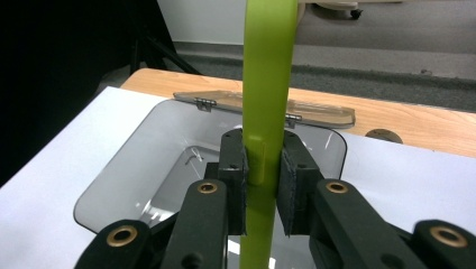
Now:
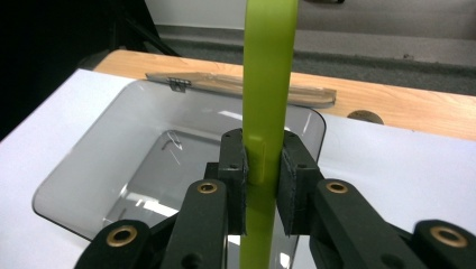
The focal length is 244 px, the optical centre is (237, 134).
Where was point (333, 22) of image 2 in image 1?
[348, 38]
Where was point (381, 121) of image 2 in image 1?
[400, 140]
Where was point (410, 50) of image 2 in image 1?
[428, 66]
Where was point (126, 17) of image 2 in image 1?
[147, 35]
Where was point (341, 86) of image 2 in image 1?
[360, 105]
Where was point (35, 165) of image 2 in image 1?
[67, 176]
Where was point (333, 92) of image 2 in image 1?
[352, 111]
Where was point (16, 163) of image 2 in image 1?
[50, 174]
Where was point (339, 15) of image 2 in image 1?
[354, 31]
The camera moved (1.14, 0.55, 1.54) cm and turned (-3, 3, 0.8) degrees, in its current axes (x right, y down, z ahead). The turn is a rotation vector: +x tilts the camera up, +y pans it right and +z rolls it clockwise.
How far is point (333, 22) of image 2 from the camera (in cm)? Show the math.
In image 1: (348, 38)
Lens distortion: small
Corrected for the turn = (348, 38) rotated by (3, -3, -0.8) degrees = (334, 24)
Shift in y = 24 - 22 = 2 px, too small to triangulate
Depth ≈ 147.9 cm
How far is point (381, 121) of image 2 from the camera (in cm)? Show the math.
In image 1: (400, 140)
Lens distortion: small
Corrected for the turn = (400, 140) rotated by (3, -3, -0.8) degrees = (382, 125)
Shift in y = 125 - 121 = 4 px, too small to triangulate
Depth ≈ 34.0 cm
